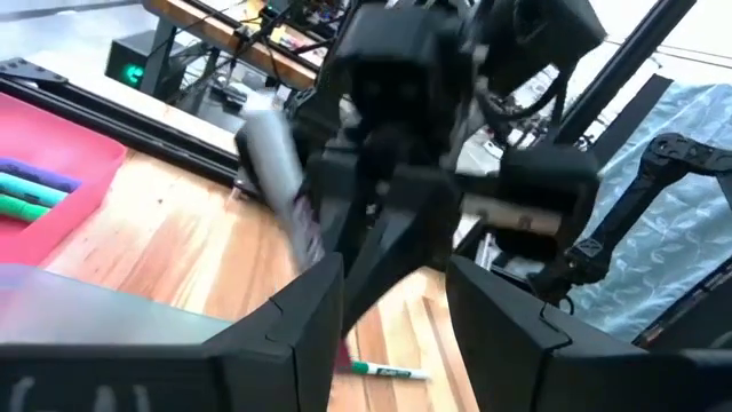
Is the gripper going to be short of the purple marker seen at [60, 184] even after moving 0.6 m in the direction it points? Write 1 for yes and 0 for no.
0
how much do we shift the wrist sideways to center the fingers on the purple marker seen at [60, 184]
Left 0.330 m
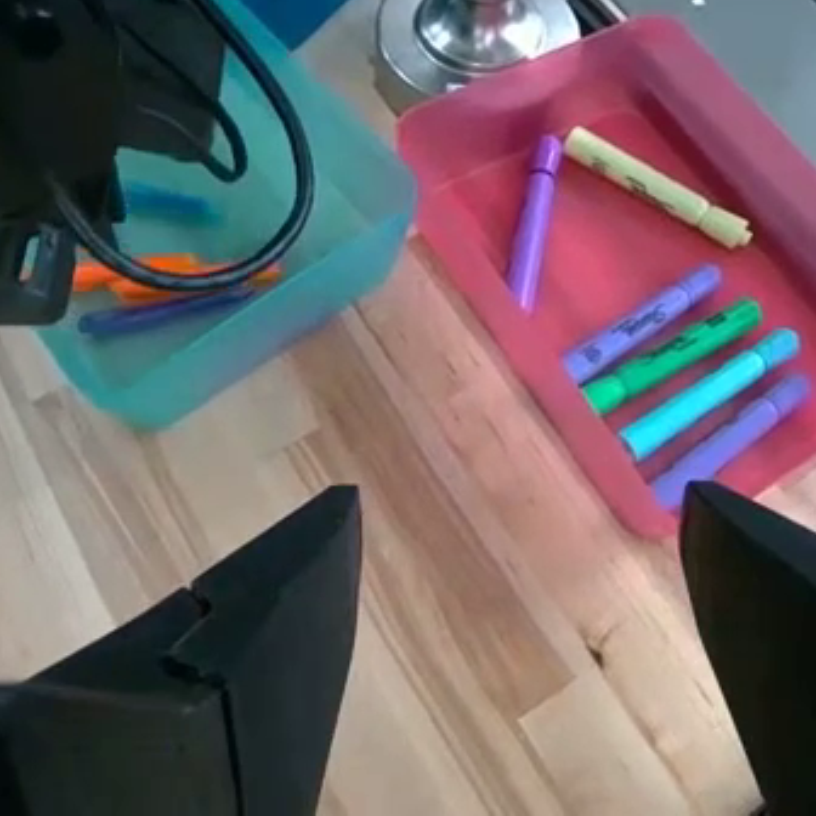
Is the gripper going to be short of the yellow plastic marker seen at [591, 149] even after moving 0.23 m in the direction it points? Write 1 for yes and 0 for no.
1
how much do we shift the wrist sideways to center the fingers on the yellow plastic marker seen at [591, 149]
Right 0.068 m
